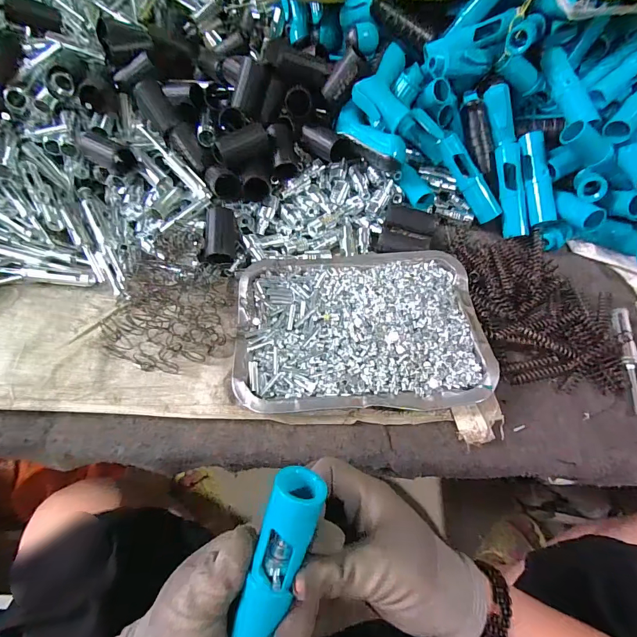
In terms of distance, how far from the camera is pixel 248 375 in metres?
0.363

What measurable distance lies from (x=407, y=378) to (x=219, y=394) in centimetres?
18.1

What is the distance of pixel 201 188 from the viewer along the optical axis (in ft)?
1.560

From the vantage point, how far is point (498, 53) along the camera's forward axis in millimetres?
500

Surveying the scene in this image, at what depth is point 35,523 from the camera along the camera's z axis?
387 millimetres

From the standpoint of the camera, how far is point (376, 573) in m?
0.222

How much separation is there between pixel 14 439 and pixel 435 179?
56.0 centimetres

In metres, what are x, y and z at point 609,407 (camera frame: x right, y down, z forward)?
(0.288, 0.088, 0.374)

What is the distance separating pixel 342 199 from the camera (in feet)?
1.650

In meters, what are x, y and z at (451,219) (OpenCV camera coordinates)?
(0.184, -0.136, 0.522)

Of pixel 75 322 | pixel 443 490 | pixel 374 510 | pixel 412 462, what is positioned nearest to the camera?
pixel 374 510

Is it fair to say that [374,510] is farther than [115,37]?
No

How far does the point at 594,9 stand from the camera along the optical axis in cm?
43.4

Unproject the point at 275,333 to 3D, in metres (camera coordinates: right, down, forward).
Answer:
(-0.045, 0.015, 0.393)

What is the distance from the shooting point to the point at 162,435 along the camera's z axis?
1.140ft

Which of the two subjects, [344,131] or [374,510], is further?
[344,131]

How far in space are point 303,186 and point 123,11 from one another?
438 mm

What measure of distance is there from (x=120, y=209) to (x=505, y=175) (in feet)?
1.655

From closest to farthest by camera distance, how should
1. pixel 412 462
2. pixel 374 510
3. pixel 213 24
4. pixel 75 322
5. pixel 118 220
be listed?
1. pixel 374 510
2. pixel 412 462
3. pixel 75 322
4. pixel 118 220
5. pixel 213 24

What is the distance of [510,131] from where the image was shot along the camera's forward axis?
50.5 cm

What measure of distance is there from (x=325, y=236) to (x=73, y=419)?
337 millimetres

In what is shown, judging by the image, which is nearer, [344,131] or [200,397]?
[200,397]

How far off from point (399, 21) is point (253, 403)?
52.9 cm
